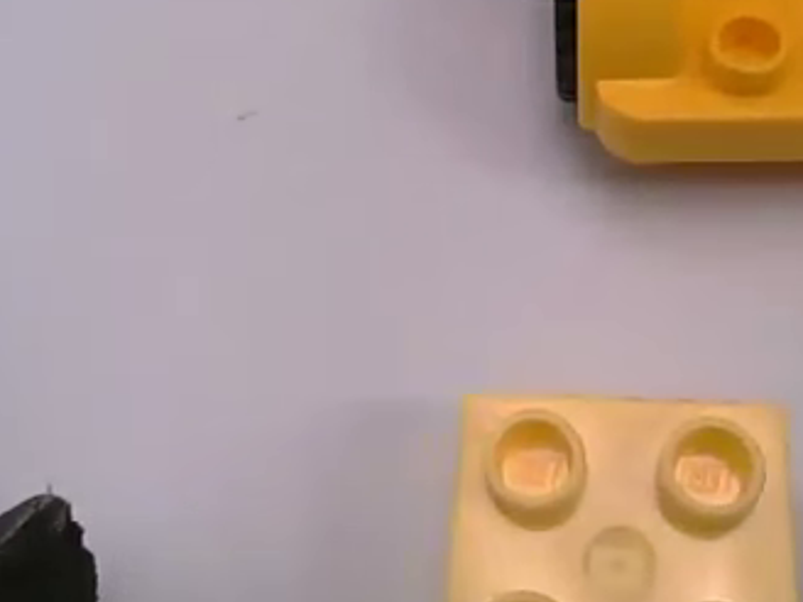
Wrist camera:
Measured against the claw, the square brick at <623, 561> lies right.
